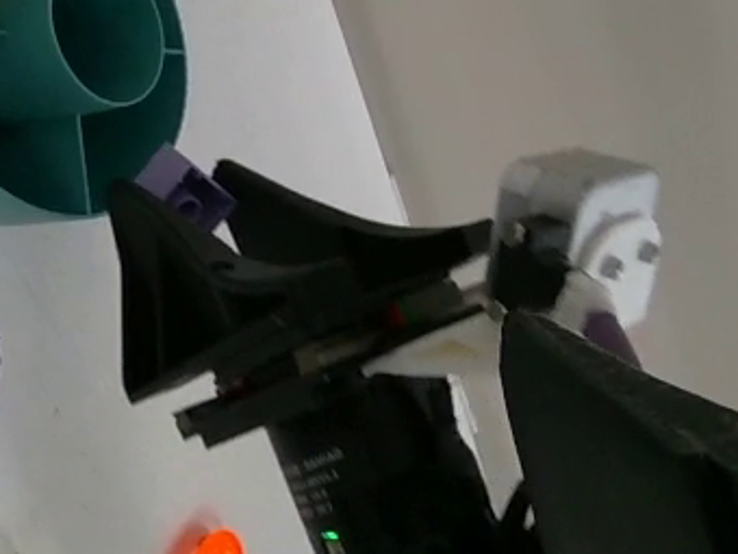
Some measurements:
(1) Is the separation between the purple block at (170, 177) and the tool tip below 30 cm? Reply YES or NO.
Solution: YES
